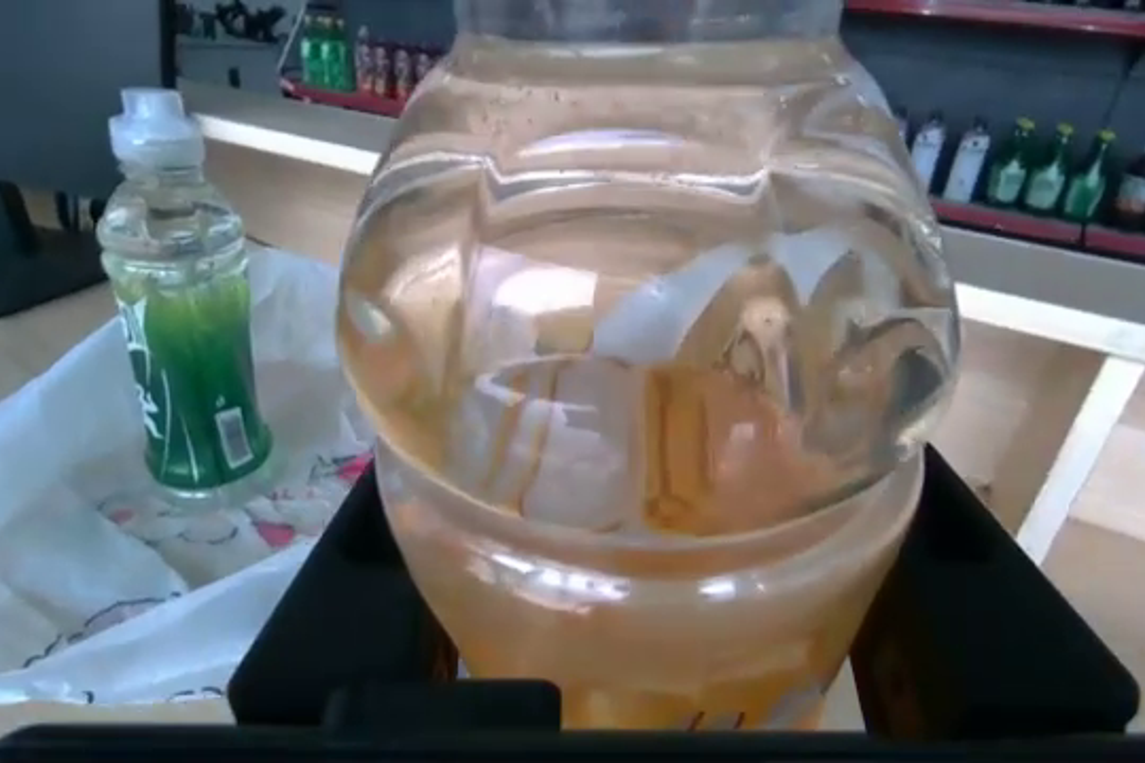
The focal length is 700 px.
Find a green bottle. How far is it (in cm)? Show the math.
Location: (183, 338)
Opposite edges: (141, 89), (221, 486)
Size in pixels = sqrt((221 - 141)^2 + (486 - 89)^2) = 405 px
Physical size ≈ 21.6 cm
Depth = focal length * physical size / size in pixels = 700 * 21.6 / 405 = 37.3 cm
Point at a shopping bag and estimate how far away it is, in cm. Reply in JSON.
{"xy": [43, 528], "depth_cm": 37.5}
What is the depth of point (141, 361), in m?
0.37
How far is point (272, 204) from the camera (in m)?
0.75
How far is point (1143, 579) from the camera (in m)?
0.44
